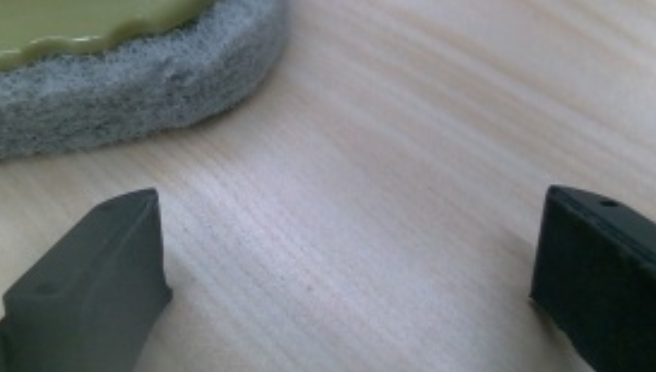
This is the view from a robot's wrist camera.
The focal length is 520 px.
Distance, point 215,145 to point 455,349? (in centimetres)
6.8
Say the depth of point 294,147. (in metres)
0.121
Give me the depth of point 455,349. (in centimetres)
10.0
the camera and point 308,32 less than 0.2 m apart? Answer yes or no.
Yes
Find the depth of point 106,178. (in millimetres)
115
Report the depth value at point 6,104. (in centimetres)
9.8
